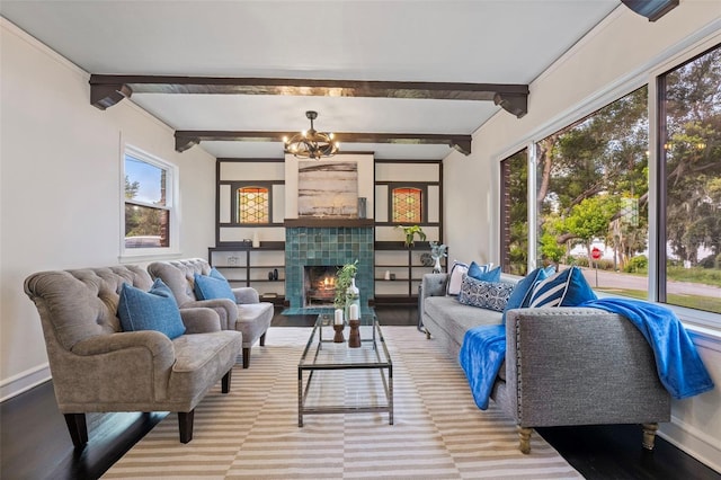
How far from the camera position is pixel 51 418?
91.4 inches

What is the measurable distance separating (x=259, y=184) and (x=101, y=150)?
11.0ft

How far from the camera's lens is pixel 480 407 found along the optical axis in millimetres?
2234

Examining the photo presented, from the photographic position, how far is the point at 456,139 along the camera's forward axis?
17.9 ft

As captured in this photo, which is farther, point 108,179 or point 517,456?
point 108,179

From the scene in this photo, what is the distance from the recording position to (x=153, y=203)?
4.88m

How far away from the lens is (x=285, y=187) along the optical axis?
6539mm

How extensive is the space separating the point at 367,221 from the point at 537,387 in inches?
186

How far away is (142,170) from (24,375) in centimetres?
264

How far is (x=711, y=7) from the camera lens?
1.88 m

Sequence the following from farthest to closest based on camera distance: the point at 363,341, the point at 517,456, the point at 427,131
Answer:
the point at 427,131 > the point at 363,341 > the point at 517,456

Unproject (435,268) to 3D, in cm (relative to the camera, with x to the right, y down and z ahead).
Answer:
(118, 45, 583)

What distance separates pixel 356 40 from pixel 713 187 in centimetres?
248

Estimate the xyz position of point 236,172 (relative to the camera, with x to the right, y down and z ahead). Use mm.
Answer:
(-2337, -1258, 6938)

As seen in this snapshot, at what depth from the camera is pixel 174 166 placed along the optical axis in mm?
5273

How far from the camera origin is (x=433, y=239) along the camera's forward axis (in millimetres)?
7047

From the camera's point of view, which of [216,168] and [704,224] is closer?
[704,224]

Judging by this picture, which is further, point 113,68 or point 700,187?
point 113,68

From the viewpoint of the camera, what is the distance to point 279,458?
1880 mm

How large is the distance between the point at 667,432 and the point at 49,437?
11.4 ft

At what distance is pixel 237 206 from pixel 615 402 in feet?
21.0

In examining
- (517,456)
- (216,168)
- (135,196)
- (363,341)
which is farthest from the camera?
(216,168)

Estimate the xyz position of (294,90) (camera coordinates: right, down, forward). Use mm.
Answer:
(-650, -1471, 3643)
